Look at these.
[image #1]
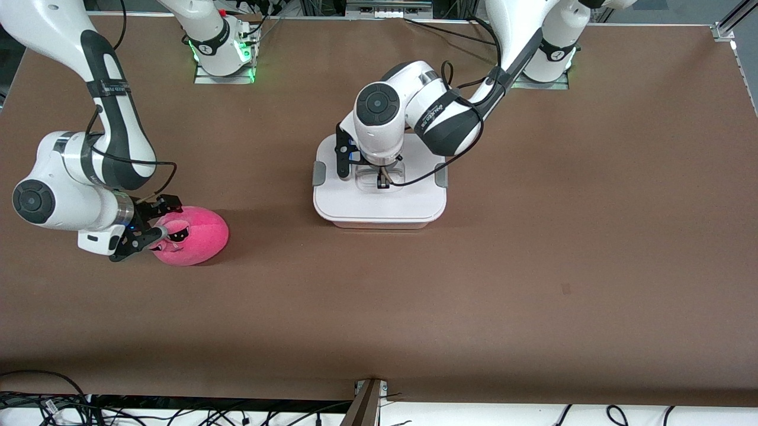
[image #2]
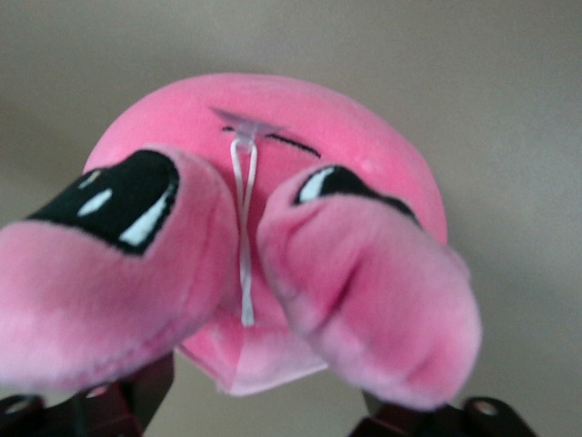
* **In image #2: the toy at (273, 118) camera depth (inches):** 5
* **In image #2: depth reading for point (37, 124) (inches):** 10
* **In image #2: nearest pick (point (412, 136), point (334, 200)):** point (334, 200)
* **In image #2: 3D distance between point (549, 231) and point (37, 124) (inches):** 15
